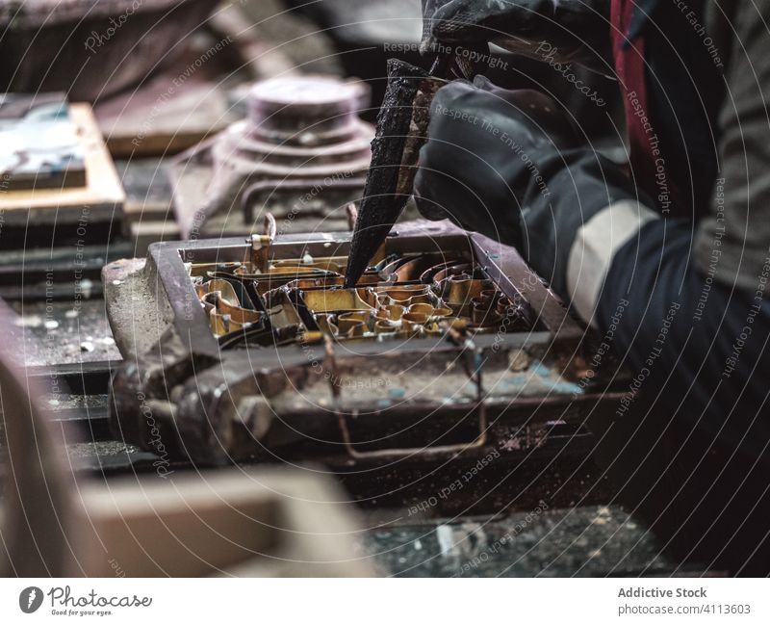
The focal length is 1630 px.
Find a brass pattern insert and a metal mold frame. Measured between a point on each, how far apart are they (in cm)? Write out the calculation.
Brass pattern insert: at (356, 309), depth ≈ 104.8 cm
Metal mold frame: at (272, 379), depth ≈ 92.1 cm
Difference in the image plane ≈ 6.0 cm
Depth difference = 104.8 - 92.1 = 12.7 cm
Distance = sqrt(difference in the image plane^2 + depth difference^2) = sqrt(6.0^2 + 12.7^2) = 14.0 cm
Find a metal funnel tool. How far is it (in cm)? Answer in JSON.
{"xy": [391, 161], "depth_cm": 98.3}
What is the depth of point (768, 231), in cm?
84.0
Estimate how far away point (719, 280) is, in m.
0.863
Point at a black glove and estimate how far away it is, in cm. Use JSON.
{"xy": [514, 172], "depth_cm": 94.8}
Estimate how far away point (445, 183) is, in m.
1.004
